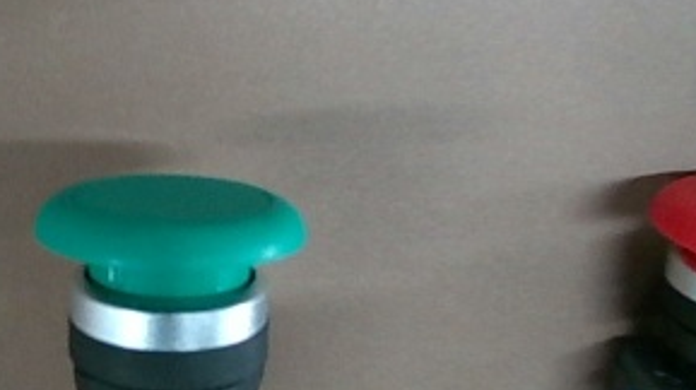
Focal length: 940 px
From one end to the other, the green-capped button is roughly 3.8 centimetres.
The z-distance from the camera to the green-capped button is 12.6 centimetres.
